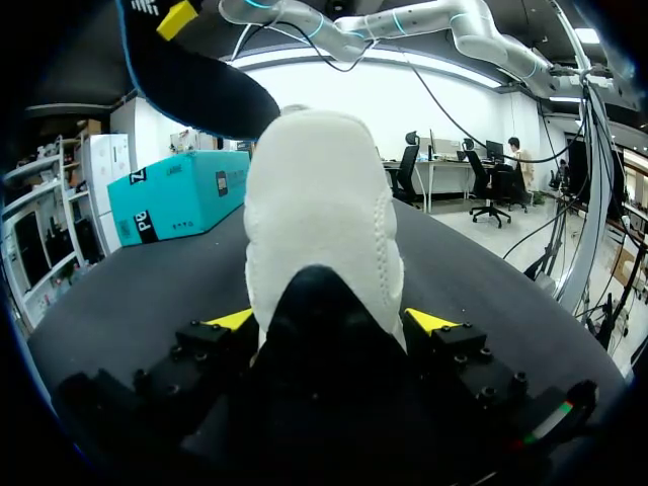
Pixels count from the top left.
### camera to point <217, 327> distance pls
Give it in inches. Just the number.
2.8

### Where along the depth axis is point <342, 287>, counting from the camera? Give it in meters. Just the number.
0.069

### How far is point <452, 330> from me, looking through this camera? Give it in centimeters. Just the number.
7.1

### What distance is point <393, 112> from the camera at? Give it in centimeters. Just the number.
277.6

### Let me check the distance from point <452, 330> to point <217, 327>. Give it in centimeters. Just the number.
9.5

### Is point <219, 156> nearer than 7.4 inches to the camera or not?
No.

